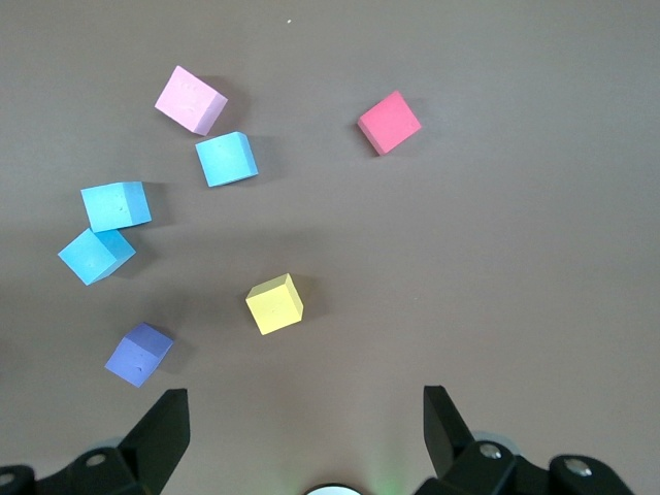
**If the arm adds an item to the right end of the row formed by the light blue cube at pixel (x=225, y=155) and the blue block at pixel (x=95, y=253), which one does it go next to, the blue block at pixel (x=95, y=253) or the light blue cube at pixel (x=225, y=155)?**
the light blue cube

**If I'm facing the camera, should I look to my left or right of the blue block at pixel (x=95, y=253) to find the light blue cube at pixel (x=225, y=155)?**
left

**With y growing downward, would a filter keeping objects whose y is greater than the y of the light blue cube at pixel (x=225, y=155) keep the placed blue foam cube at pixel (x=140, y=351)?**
yes

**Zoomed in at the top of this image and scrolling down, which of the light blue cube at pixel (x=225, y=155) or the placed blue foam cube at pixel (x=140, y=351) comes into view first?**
the light blue cube

